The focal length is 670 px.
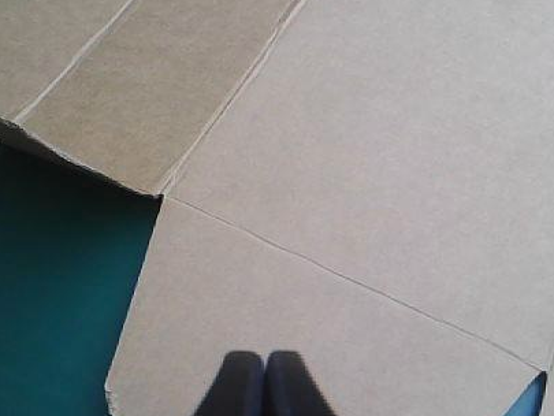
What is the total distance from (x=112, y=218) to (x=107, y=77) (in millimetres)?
90

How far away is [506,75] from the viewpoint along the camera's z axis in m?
0.362

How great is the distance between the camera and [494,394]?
0.884 feet

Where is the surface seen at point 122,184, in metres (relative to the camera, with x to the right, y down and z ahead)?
(-0.073, -0.011, 0.317)

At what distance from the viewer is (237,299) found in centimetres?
29.4

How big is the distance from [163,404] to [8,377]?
0.067 meters

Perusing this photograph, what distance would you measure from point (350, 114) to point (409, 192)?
5.5 cm

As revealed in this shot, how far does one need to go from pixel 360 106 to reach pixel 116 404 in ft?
0.621

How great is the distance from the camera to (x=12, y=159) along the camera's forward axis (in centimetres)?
33.8

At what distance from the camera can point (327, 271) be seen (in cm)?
30.0

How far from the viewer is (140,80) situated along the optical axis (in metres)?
0.364

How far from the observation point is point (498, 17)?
1.263ft

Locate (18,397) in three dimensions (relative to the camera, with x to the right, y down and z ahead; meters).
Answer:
(-0.106, 0.077, 0.273)

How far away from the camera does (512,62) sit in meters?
0.367
